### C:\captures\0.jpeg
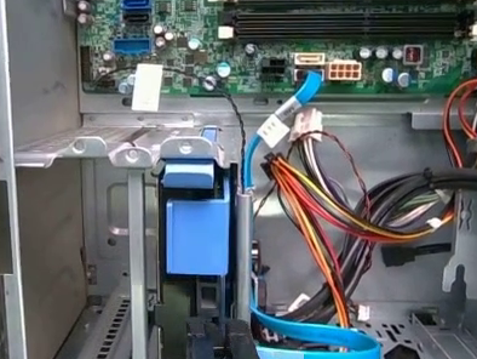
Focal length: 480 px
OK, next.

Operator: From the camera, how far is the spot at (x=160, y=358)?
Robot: 17.8 cm
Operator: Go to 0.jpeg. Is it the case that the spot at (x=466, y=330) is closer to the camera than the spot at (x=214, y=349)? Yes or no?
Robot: no
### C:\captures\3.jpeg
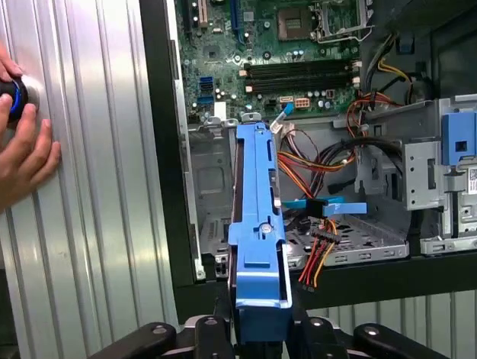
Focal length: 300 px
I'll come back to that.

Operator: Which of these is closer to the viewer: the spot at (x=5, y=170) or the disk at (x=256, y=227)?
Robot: the disk at (x=256, y=227)
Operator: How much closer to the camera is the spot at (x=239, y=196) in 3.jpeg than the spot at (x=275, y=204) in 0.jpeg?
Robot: 16.3 cm
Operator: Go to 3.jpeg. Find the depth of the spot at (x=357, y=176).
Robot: 37.6 cm
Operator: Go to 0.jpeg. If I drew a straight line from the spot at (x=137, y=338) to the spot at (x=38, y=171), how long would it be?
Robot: 10.8 cm
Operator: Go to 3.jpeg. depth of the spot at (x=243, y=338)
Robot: 12.4 cm
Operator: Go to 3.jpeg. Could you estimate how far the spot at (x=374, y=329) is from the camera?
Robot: 10.5 cm
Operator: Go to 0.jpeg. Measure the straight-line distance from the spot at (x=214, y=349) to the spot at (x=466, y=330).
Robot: 24.7 cm
